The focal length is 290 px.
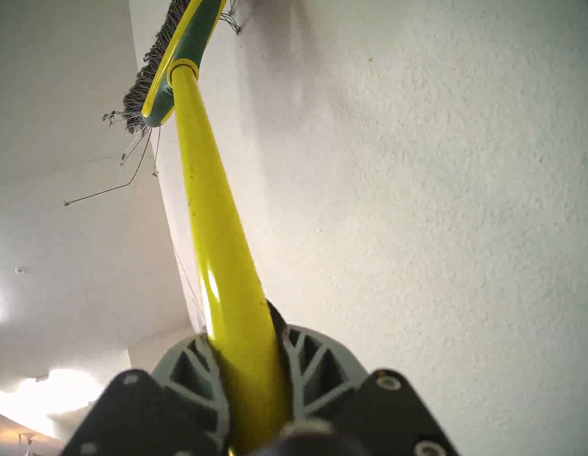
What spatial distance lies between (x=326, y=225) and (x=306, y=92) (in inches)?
6.85

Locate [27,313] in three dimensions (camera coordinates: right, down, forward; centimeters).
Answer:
(-255.8, 81.0, 218.7)

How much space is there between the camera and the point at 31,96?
1.344 m

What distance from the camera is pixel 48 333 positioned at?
248.8cm

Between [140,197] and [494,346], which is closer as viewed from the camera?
[494,346]

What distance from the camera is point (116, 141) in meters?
1.826

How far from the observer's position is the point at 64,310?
7.989ft

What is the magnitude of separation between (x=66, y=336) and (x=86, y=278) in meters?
0.968

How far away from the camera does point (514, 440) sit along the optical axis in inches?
8.61

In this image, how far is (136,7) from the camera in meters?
1.193

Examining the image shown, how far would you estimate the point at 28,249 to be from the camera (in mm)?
1872

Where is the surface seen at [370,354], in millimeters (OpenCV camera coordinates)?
(110, 175, 393)

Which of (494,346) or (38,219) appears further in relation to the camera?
(38,219)

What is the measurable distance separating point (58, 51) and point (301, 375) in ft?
6.851

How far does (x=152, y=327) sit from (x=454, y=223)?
3895 millimetres

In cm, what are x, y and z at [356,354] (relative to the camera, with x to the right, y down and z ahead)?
(9.7, 18.9, 42.3)

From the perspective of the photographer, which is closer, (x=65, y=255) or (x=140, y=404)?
(x=140, y=404)

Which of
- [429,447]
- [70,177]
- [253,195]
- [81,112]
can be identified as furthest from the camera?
[70,177]

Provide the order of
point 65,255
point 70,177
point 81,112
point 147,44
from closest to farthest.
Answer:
point 147,44, point 81,112, point 70,177, point 65,255

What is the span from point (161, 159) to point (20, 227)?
133.2 centimetres

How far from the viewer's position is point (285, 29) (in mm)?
358

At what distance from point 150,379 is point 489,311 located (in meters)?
0.264

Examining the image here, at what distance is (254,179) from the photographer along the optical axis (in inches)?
22.55
